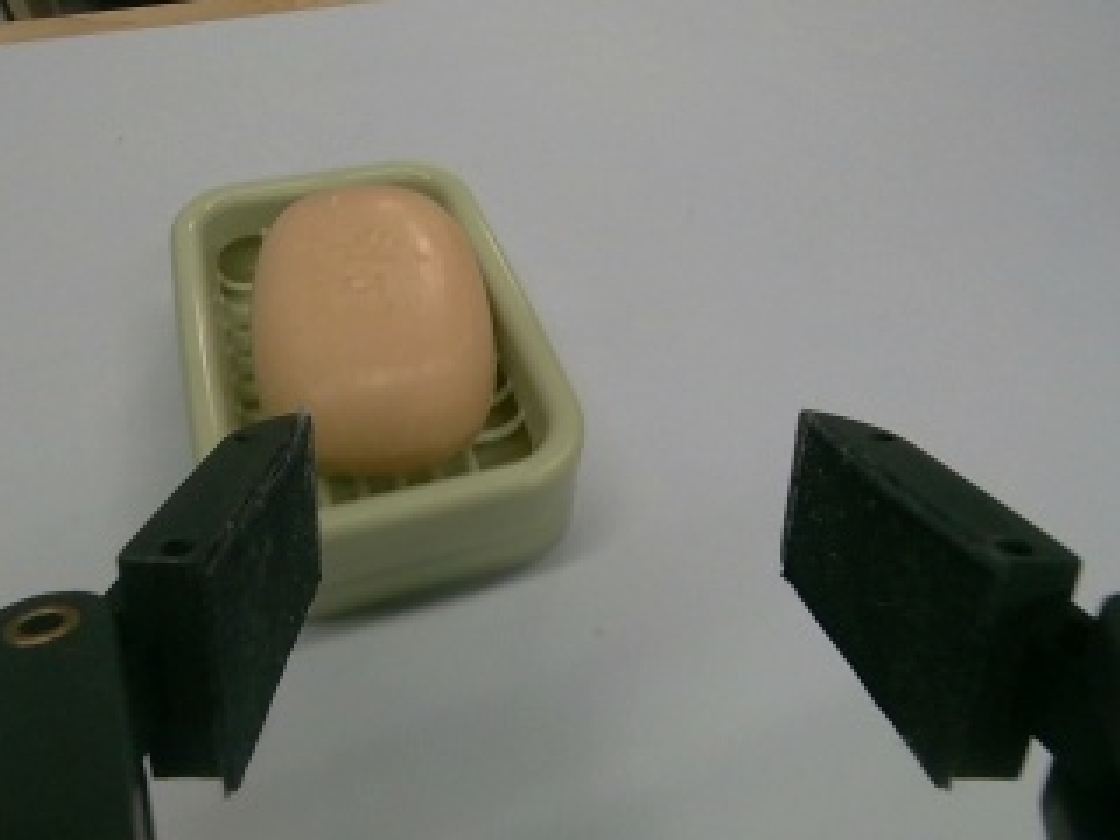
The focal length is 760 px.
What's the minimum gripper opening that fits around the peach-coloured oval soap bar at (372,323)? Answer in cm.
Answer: ~5.5 cm
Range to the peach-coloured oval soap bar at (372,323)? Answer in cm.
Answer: ~16.8 cm
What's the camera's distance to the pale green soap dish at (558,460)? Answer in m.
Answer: ~0.161 m
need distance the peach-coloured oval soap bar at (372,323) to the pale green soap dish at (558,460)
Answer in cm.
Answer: ~5.0 cm
